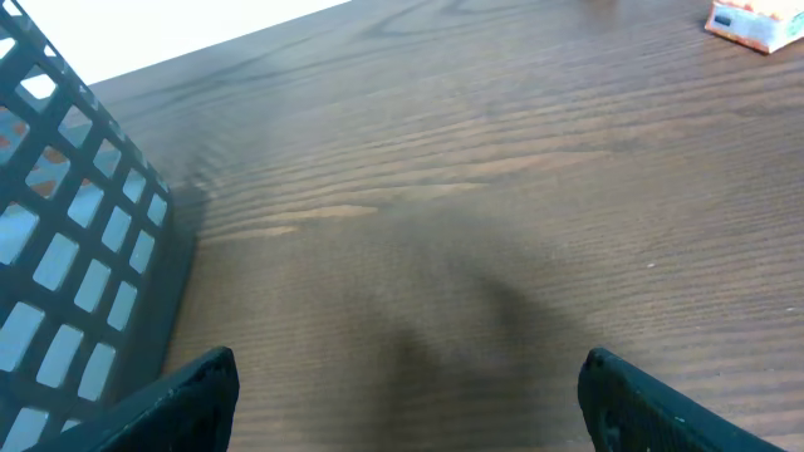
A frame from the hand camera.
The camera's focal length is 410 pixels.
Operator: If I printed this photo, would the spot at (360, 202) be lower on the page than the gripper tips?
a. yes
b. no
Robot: b
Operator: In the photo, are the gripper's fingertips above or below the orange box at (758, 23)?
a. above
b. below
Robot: b
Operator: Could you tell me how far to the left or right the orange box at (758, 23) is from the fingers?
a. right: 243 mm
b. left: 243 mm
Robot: a
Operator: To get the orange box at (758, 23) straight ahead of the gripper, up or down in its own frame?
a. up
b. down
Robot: a
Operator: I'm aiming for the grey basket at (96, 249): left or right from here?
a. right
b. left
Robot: b
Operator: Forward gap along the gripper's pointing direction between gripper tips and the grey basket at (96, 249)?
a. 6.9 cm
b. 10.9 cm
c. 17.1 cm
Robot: b
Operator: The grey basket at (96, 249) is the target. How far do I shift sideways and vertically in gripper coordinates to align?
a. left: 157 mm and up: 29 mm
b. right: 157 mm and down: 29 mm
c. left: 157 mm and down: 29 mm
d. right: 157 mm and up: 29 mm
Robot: c
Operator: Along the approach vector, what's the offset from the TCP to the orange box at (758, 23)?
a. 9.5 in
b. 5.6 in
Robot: a
